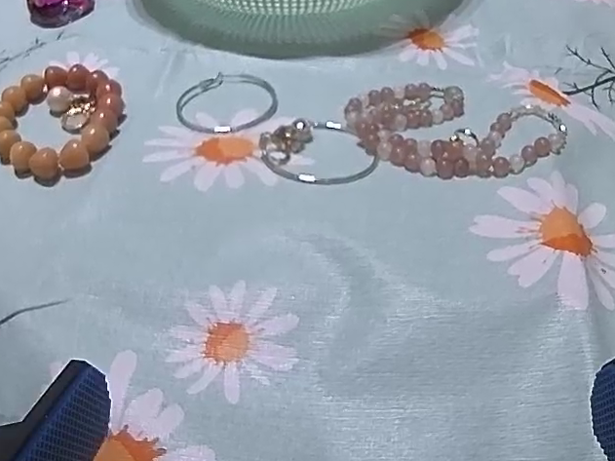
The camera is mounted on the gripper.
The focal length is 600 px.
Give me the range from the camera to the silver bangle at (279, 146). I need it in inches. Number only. 9.2
